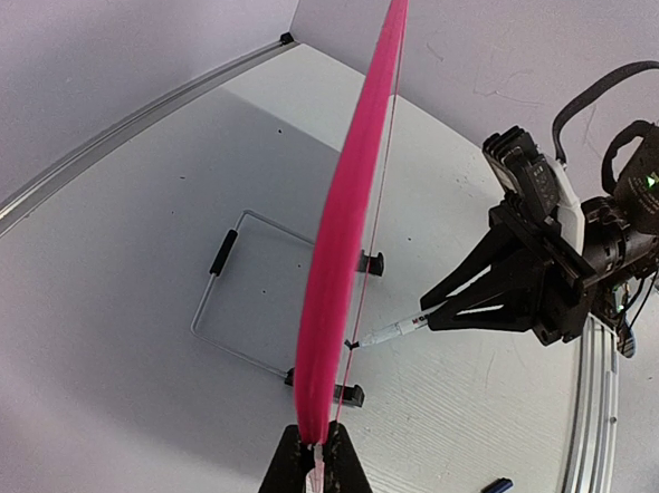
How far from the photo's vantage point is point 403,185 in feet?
1.826

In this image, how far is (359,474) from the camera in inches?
2.72

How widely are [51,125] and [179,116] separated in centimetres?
18.4

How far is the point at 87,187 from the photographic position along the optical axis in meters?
0.378

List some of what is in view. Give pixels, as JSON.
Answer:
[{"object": "wire stand", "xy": [238, 284]}]

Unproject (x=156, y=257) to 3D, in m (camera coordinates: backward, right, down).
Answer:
(-0.363, -0.177, 0.011)

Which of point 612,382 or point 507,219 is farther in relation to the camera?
point 612,382

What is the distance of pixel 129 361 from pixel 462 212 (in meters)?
0.498

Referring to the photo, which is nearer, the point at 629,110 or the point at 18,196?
the point at 18,196

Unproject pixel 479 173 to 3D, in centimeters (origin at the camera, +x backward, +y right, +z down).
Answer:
(-65.9, 27.8, -13.5)

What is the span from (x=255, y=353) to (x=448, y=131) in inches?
22.84

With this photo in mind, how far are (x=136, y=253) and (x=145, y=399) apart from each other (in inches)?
5.93

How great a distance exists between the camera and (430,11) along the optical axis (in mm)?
613

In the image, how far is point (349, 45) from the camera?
2.408ft

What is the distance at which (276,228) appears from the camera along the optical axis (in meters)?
0.434

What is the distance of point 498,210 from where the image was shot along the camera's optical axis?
10.13 inches

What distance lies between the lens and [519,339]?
1.510 feet

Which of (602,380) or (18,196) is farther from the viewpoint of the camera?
(602,380)
